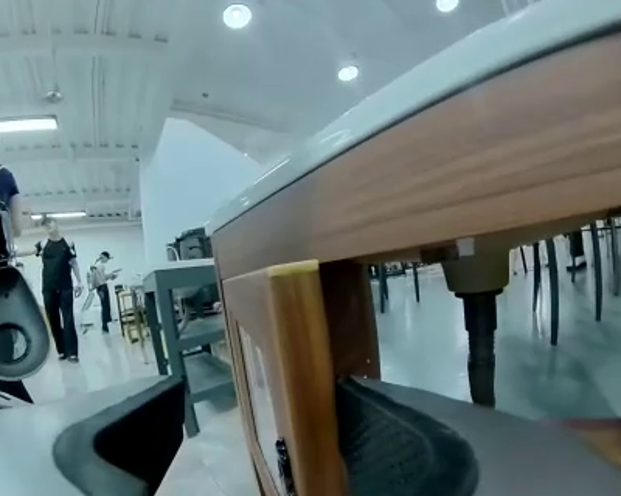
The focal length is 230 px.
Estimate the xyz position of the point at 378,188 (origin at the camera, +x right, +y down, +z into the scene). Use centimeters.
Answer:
(4.2, -3.7, 14.7)

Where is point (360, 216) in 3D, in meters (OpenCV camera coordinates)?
(0.033, -0.021, 0.157)

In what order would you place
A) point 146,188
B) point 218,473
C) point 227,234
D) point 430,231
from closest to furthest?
point 430,231 < point 227,234 < point 218,473 < point 146,188

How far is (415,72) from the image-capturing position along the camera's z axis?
4.70 inches

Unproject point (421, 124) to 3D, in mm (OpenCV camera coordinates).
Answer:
(64, -68, 123)

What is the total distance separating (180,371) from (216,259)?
0.782 m

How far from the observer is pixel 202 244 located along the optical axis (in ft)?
8.333

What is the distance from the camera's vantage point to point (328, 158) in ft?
0.564

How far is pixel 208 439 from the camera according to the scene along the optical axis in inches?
29.54

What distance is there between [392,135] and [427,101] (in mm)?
28

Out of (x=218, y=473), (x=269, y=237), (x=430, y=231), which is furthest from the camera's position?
(x=218, y=473)

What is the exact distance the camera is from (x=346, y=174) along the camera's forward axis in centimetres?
16.2

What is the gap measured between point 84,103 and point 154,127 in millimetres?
914

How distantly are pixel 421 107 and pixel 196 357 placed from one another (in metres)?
1.656

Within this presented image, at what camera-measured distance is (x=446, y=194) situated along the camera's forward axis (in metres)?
0.119

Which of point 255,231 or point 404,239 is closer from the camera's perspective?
point 404,239

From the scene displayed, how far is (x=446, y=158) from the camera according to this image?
0.384 ft

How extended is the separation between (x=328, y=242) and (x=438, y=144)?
9.6 centimetres

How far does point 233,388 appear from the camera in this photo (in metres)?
0.941

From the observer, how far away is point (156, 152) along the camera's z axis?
277.9 cm

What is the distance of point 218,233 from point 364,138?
9.51 inches

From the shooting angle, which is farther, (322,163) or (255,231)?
(255,231)

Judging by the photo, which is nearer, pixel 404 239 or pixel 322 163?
pixel 404 239
